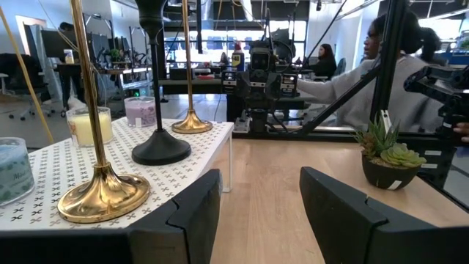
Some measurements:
Prompt: Out of the purple candle located at [141, 113] and the gold candle stick holder located at [110, 195], which is closer to the end effector?
Response: the gold candle stick holder

Prompt: Which side would I find the blue candle located at [17, 179] on relative to my fingers, left or right?
Response: left

Prompt: from the fingertips, is the black holder located at [163, 150] under 84 mm away
Write 1 for yes and 0 for no.
Response: 0

Prompt: What depth does the camera see the blue candle located at [17, 179] at, in mm?
Response: 188 mm

